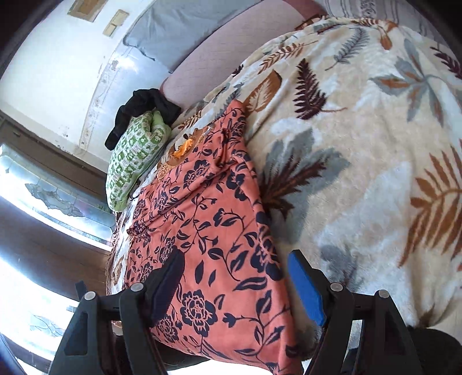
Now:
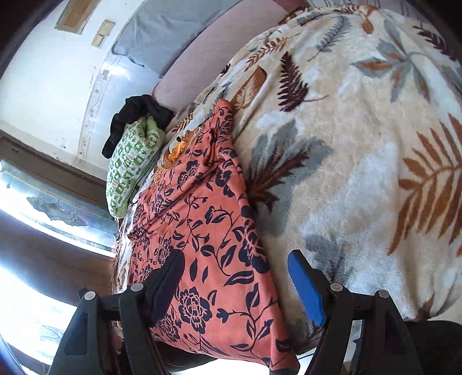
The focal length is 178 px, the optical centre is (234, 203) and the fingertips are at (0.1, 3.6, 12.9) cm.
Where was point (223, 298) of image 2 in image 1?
[231, 303]
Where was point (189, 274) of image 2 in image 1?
[194, 276]
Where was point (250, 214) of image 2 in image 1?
[264, 220]
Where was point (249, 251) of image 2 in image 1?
[263, 258]
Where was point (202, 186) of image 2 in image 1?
[212, 187]
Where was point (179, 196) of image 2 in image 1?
[185, 195]
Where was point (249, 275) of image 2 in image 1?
[261, 282]
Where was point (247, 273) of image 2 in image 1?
[259, 280]
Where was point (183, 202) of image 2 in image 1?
[190, 202]
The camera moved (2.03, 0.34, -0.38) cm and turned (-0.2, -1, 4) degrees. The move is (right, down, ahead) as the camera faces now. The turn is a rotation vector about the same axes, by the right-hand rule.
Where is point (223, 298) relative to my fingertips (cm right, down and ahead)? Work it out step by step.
Match in image 1: (231, 303)
Lens distortion: too large to triangulate
Depth by eye: about 18.1 cm
Right of the camera: about -1.2 cm
Down from the camera: about 10.8 cm
Offset = (right, down, depth) - fingertips = (-1.2, 10.8, 18.1) - (0.1, 3.6, 12.9) = (-1.3, 7.2, 5.2) cm
If I closed now, would that point be between the fingertips? no
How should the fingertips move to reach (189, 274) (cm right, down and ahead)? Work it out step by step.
Match in image 1: (194, 276)
Lens distortion: too large to triangulate
Depth by eye: about 24.1 cm
Right of the camera: about -6.6 cm
Down from the camera: about 10.5 cm
Offset = (right, down, depth) - fingertips = (-6.6, 10.5, 24.1) - (0.1, 3.6, 12.9) = (-6.7, 6.9, 11.2) cm
If I closed now, would that point be between the fingertips? no
